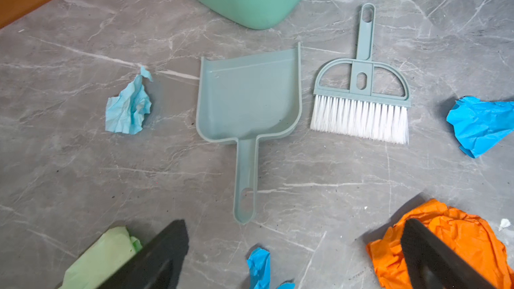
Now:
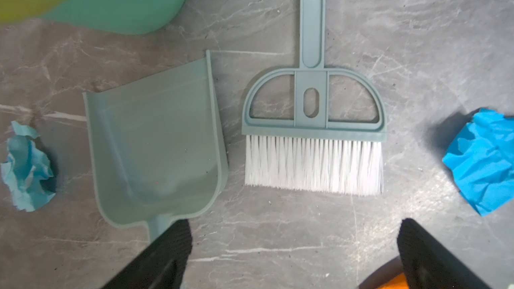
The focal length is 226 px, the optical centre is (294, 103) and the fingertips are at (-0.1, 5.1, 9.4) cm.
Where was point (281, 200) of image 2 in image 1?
[333, 145]
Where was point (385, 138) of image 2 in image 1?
[409, 107]
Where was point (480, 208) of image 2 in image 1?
[473, 152]
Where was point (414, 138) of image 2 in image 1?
[427, 110]
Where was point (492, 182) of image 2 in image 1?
[479, 136]
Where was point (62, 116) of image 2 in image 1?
[171, 73]
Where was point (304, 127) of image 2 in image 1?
[356, 94]
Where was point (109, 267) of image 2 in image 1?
[171, 196]
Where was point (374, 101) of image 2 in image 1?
[402, 84]
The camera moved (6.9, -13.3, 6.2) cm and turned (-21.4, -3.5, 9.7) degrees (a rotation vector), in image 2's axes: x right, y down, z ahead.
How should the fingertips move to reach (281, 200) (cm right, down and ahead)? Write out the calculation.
Same point in image 1: (333, 145)
Lens distortion: small
With the camera's turn undone = (333, 145) rotated by (21.4, 3.5, -9.7) degrees = (347, 51)
Disparity in y = 51 - 200 = -149 px
Pixels from centre = 51 - 103 = -52 px
Depth = (focal length * move down - pixels from centre * move ahead) / disparity = (226 * (-13.3) - (-52) * 6.2) / (-149) = (-3005.8 - (-322.4)) / (-149) = -2683.4 / (-149) = 18.0 cm
Right of the camera: about -1.1 cm
Down from the camera: about 7.3 cm
Offset = (right, down, depth) - fingertips = (-1.1, 7.3, 18.0) - (-0.1, 5.1, 9.4) = (-1.0, 2.2, 8.6) cm
Between the fingers? no
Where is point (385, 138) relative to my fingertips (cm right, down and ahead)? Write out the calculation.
Same point in image 1: (409, 107)
Lens distortion: small
With the camera's turn undone = (409, 107) rotated by (21.4, 3.5, -9.7) degrees = (429, -6)
Disparity in y = -6 - 138 = -144 px
Pixels from centre = -6 - 103 = -109 px
Depth = (focal length * move down - pixels from centre * move ahead) / disparity = (226 * (-13.3) - (-109) * 6.2) / (-144) = (-3005.8 - (-675.8)) / (-144) = -2330 / (-144) = 16.2 cm
Right of the camera = (x - centre x) * depth / focal length = (385 - 294) * 16.2 / 226 = 6.5 cm
Down from the camera = (y - centre y) * depth / focal length = (138 - 103) * 16.2 / 226 = 2.5 cm
Offset = (right, down, depth) - fingertips = (6.5, 2.5, 16.2) - (-0.1, 5.1, 9.4) = (6.6, -2.6, 6.8) cm
Between the fingers? no
